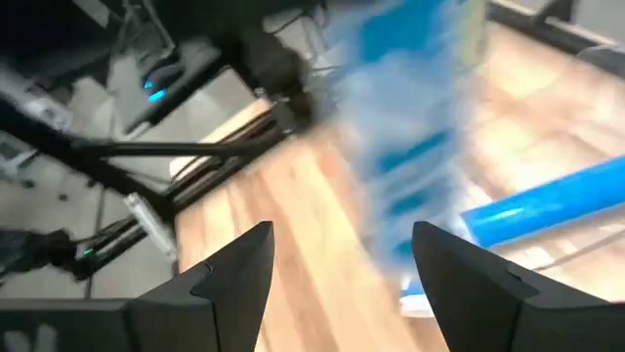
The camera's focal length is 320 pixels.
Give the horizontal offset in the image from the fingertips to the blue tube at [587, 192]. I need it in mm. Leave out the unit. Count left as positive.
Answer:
-268
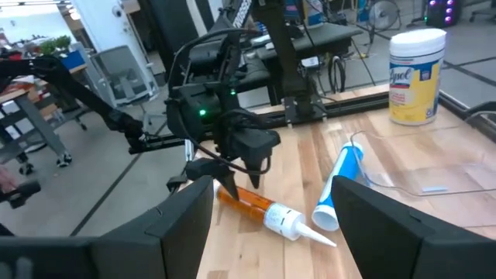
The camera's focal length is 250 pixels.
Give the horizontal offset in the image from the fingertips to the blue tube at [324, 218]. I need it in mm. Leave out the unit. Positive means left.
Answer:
-117
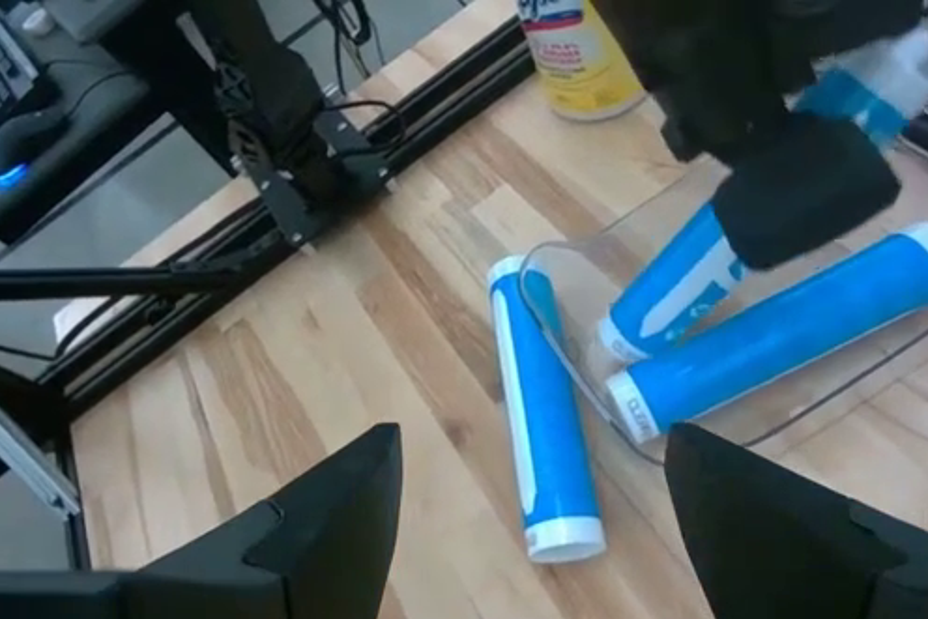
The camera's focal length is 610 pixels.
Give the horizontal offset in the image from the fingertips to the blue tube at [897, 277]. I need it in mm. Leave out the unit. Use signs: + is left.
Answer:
-236
